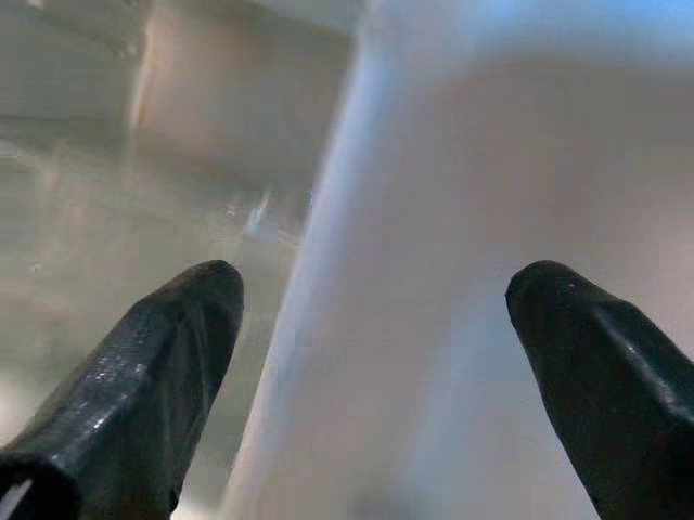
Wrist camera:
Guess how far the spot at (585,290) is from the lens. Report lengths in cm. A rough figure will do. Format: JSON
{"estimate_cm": 8}

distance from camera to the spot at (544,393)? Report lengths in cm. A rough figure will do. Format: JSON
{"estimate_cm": 8}

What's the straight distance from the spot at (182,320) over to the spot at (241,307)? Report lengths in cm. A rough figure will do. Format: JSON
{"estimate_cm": 3}

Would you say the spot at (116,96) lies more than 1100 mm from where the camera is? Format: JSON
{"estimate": false}

